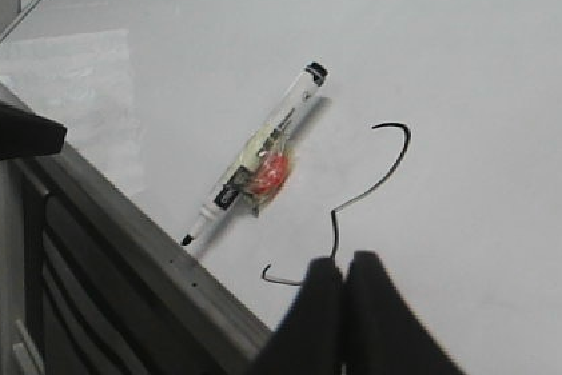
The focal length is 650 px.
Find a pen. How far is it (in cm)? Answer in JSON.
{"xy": [291, 110], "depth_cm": 40.7}
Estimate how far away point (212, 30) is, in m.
0.572
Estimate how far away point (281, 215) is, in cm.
39.6
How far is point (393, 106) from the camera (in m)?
0.398
